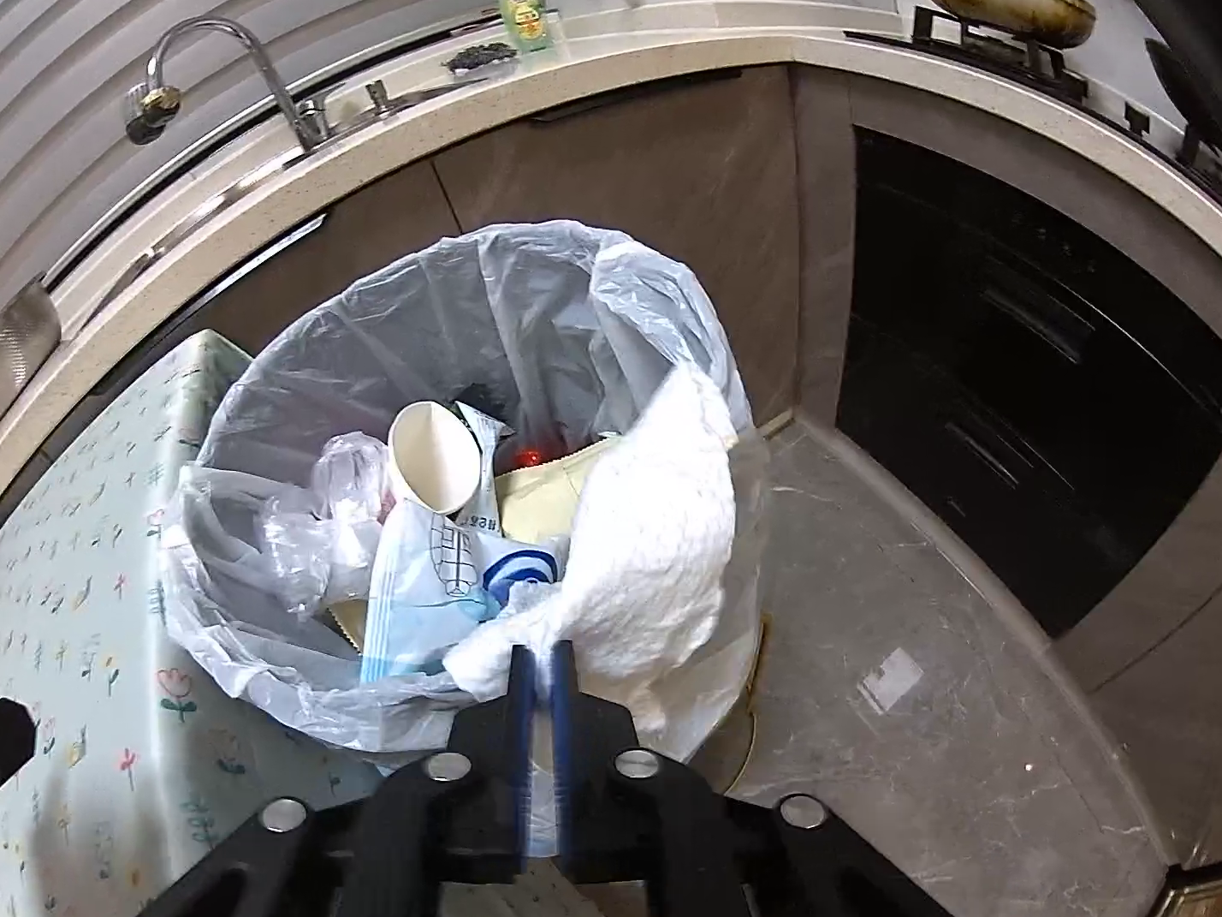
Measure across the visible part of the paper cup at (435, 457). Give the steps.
True size: about 5.4 cm
Edge pixels: (387, 440), (479, 473)
Size in pixels = sqrt((479 - 387)^2 + (473 - 440)^2) = 98 px
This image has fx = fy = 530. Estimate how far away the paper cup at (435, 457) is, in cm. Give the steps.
Depth = focal length * true size / size in pixels = 530 * 5.4 / 98 = 29.2 cm
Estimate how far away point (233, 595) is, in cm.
19.4
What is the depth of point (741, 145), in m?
0.518
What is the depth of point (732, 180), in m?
0.552
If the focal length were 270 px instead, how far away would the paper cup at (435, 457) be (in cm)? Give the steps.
Depth = focal length * true size / size in pixels = 270 * 5.4 / 98 = 14.9 cm
